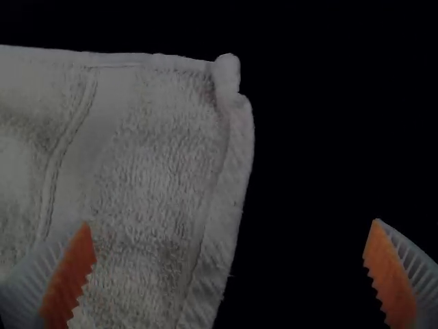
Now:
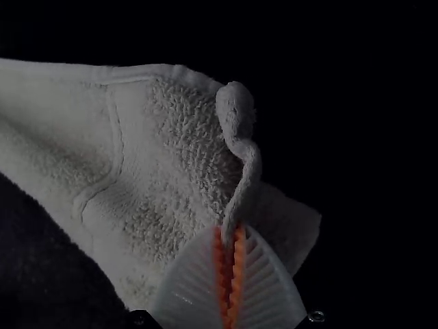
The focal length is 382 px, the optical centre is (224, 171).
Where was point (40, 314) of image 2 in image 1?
out of view
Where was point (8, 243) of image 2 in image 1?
out of view
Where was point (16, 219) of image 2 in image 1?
out of view
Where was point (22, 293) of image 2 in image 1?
out of view
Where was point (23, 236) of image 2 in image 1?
out of view
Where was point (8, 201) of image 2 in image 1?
out of view
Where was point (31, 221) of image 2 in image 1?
out of view
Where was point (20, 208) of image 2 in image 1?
out of view
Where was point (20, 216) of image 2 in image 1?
out of view
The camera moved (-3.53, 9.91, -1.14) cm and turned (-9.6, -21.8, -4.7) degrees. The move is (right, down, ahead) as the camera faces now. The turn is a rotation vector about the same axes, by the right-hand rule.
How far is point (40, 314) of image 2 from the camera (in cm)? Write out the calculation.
Match in image 1: out of view, so can't triangulate
Estimated depth ~ 24.2 cm
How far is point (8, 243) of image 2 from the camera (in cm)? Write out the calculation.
Match in image 1: out of view, so can't triangulate
Estimated depth ~ 27.6 cm
